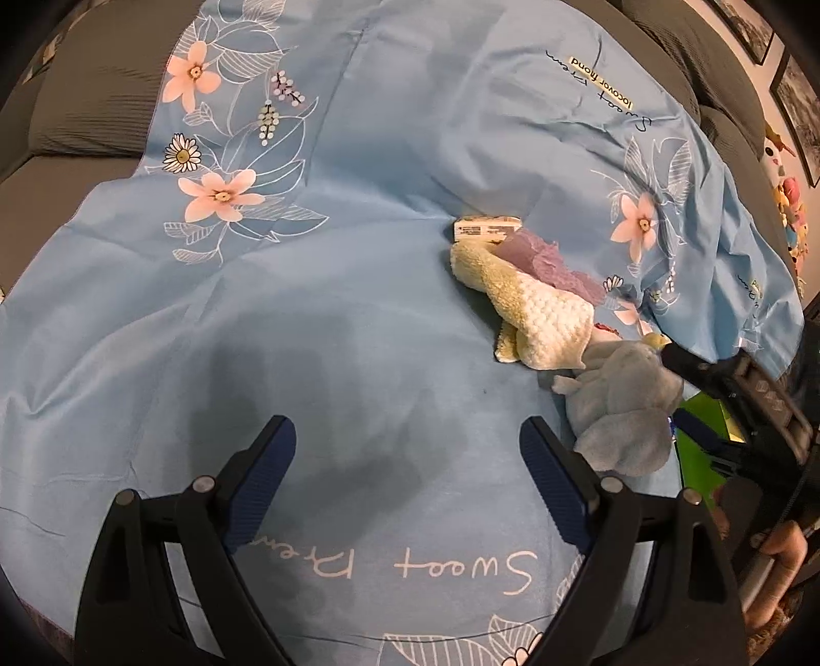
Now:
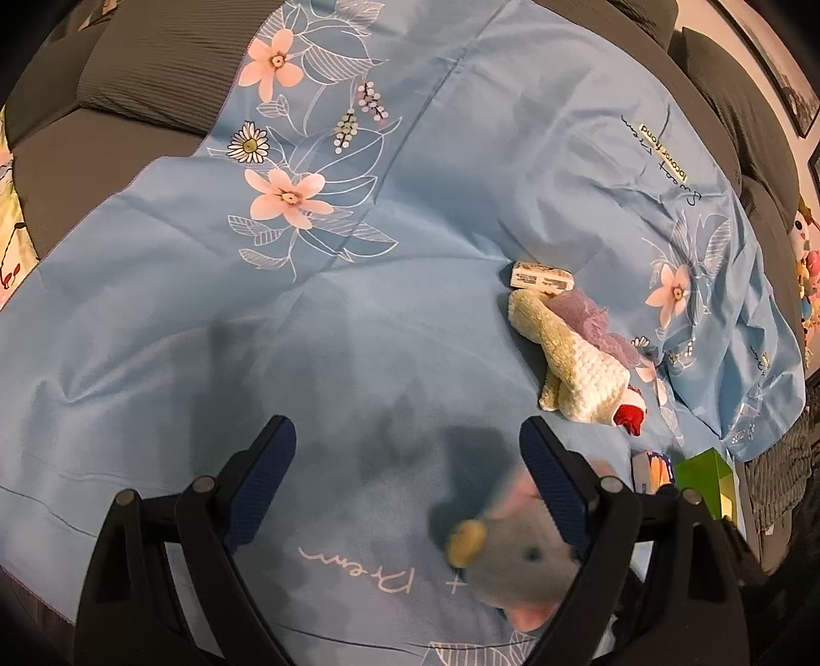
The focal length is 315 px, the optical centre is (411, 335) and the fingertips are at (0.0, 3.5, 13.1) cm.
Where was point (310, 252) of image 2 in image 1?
[238, 240]
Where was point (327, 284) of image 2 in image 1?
[247, 264]
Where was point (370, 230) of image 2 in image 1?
[299, 210]
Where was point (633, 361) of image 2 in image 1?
[599, 297]
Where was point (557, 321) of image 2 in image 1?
[501, 264]
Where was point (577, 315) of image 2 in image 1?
[526, 256]
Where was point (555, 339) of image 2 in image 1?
[498, 282]
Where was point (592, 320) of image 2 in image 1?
[542, 257]
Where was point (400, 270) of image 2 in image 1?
[328, 241]
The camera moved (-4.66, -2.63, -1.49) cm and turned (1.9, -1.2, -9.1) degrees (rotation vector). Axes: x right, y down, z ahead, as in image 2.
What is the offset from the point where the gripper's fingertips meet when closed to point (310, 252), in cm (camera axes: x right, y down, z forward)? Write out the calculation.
In image 1: (238, 240)
Lens distortion: too large to triangulate
Depth by eye ≈ 27.0 cm
Right of the camera ≈ -9.2 cm
Down from the camera ≈ -7.6 cm
From the fingertips = (right, down, depth) - fingertips = (-9.2, -7.6, 27.0) - (0.0, 3.5, 13.1) = (-9.2, -11.1, 13.9) cm
Between the fingers? no
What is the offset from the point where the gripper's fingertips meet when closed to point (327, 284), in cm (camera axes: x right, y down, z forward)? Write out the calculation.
In image 1: (247, 264)
Lens distortion: too large to triangulate
Depth by eye ≈ 23.3 cm
Right of the camera ≈ -6.4 cm
Down from the camera ≈ -3.9 cm
From the fingertips = (right, down, depth) - fingertips = (-6.4, -3.9, 23.3) - (0.0, 3.5, 13.1) = (-6.4, -7.4, 10.2) cm
Between the fingers? no
